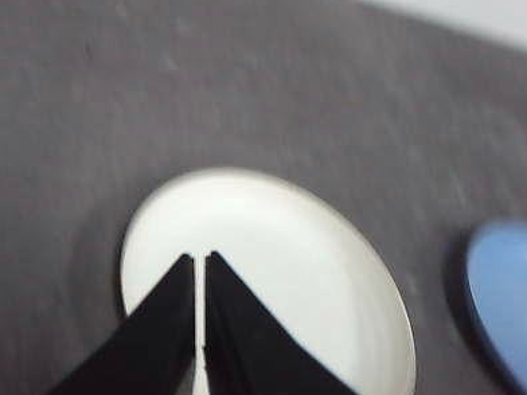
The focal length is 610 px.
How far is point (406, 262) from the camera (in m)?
0.495
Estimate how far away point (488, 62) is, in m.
0.848
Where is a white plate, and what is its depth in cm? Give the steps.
Location: (296, 251)
Opposite edges: (135, 216), (410, 331)
Size in the image = sqrt((410 - 135)**2 + (331 - 216)**2) = 298 px
True size ~ 20.1 cm
Distance from the camera = focal length * true size / size in the image = 610 * 20.1 / 298 = 41.1 cm
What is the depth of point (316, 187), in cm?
52.0
